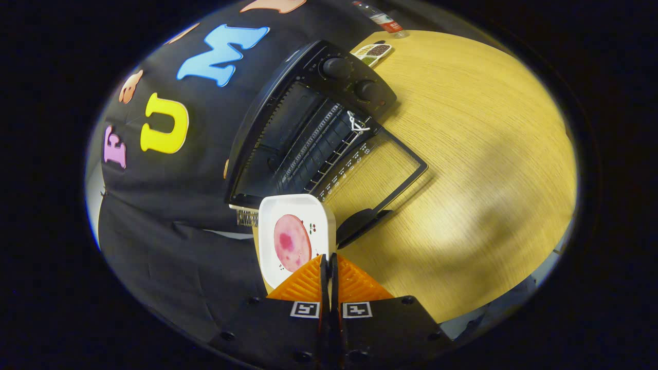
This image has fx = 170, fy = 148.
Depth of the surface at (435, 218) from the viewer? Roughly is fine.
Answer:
173mm
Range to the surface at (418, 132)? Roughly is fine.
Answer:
208mm
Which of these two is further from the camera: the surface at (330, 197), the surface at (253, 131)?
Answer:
The surface at (330, 197)
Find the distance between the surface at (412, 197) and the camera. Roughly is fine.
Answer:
200mm
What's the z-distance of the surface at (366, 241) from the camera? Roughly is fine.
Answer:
231mm
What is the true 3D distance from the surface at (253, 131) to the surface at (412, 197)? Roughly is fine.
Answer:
230mm
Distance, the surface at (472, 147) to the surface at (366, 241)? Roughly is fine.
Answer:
215mm
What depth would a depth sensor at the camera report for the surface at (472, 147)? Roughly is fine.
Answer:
151mm
